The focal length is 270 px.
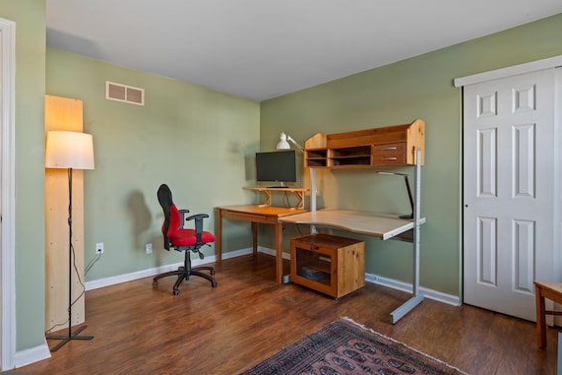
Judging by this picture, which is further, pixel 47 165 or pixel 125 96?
pixel 125 96

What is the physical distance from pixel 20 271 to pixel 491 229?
3576 mm

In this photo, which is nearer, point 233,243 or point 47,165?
point 47,165

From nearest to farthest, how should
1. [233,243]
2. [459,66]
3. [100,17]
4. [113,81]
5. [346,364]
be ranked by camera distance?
[346,364] → [100,17] → [459,66] → [113,81] → [233,243]

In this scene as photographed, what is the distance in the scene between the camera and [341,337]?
2.04m

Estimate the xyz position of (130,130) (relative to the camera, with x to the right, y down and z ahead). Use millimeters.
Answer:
(-1746, -664, 3130)

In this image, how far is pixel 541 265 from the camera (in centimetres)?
221

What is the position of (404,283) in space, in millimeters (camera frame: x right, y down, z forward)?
(1309, 1025, 2925)

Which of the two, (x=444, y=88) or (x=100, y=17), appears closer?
(x=100, y=17)

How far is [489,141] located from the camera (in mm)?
2423

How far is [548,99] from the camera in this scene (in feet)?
7.05

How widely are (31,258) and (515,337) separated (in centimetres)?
340

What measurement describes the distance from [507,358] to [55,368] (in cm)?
287

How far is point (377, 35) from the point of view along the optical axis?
7.93ft

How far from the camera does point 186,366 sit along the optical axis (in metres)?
1.72

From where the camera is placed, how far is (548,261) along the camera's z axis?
2183 millimetres

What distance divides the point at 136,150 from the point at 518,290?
4013 mm

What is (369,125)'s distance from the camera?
316 cm

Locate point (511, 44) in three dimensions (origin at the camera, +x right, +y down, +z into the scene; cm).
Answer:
(194, -120, 229)

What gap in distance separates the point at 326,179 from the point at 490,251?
184 cm

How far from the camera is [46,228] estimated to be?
2050 mm

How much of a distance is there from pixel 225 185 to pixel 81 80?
2.09 metres

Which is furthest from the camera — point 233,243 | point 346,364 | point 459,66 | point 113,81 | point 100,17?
point 233,243
